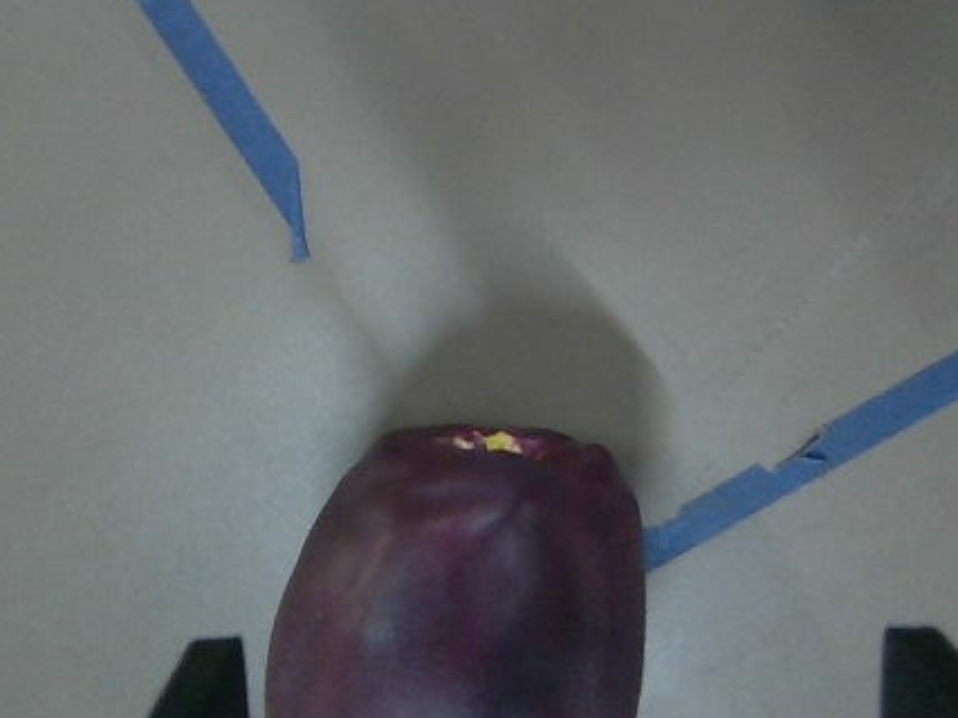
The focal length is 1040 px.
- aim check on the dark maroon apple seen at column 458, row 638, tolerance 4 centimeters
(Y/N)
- Y
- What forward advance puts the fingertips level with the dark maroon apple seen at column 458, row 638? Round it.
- Approximately 1 inch.
